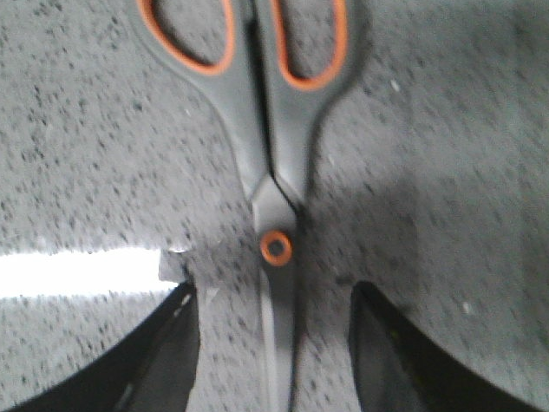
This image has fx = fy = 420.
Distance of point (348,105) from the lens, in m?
0.156
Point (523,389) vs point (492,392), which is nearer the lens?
point (492,392)
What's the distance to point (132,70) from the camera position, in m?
0.158
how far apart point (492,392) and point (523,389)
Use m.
0.115
